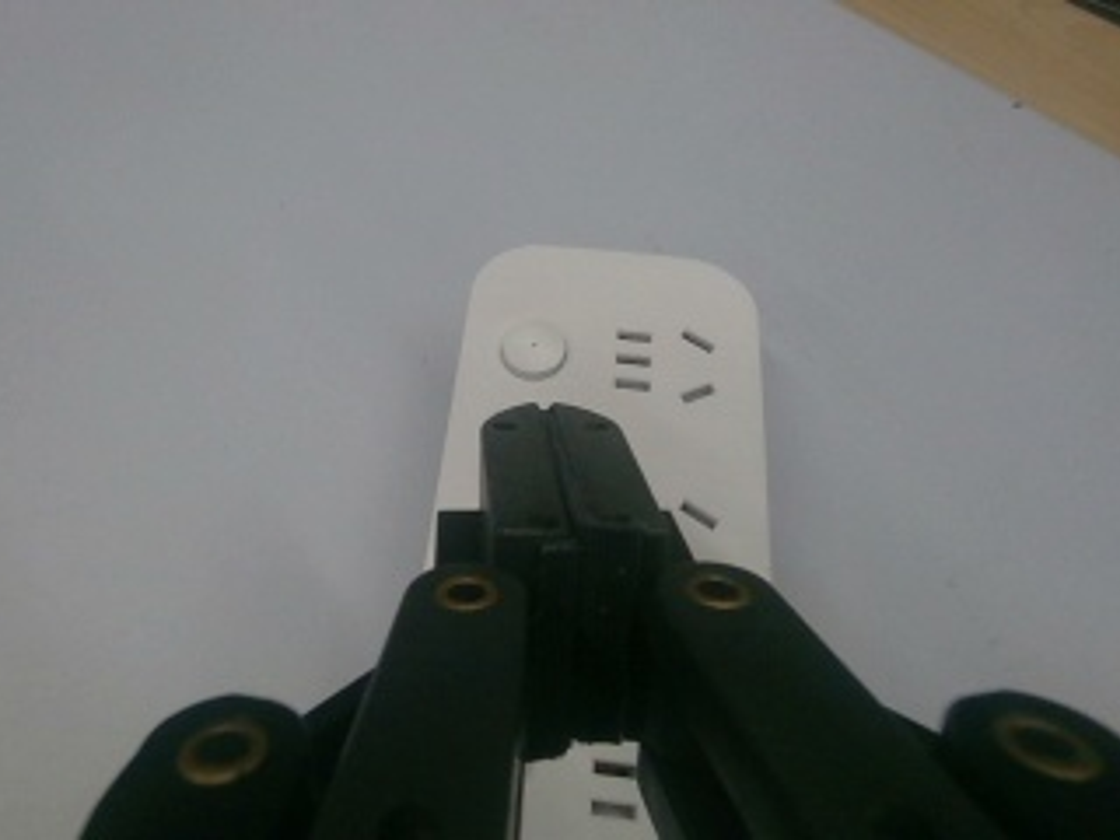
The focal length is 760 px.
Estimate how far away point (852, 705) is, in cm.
5.3
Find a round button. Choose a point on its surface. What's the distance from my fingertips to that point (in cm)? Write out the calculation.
Where the fingertips would meet: at (521, 464), depth ≈ 11.2 cm
Round button: at (533, 351), depth ≈ 17.1 cm
Ahead = object depth - fingertip depth = 17.1 - 11.2 = 5.9 cm
Right of the fingertips ≈ 0.7 cm
Down from the fingertips ≈ -2.2 cm
Straight-line distance = √(ahead² + right² + down²) = √(5.9² + 0.7² + (-2.2)²) = 6.3 cm
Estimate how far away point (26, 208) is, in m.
0.24
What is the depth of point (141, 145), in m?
0.25
